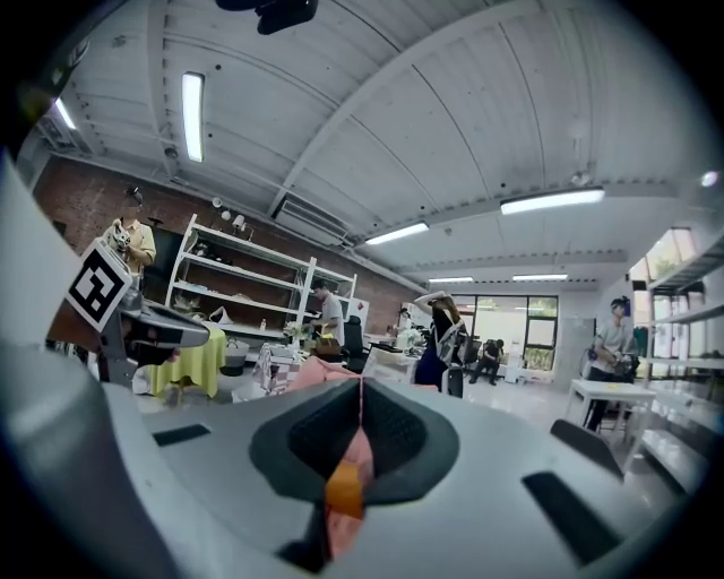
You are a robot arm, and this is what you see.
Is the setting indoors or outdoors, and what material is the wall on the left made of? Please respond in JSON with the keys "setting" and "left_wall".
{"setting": "indoors", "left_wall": "brick"}
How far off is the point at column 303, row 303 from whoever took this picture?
Depth: 2.74 m.
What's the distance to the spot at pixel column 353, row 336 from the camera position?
About 2.77 m from the camera.
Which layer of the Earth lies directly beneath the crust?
The mantle
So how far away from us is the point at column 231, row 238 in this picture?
Roughly 2.00 m from the viewpoint.
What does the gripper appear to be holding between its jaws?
Pink and orange fabric-like material
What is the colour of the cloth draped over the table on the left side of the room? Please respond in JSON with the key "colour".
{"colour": "yellow-green"}
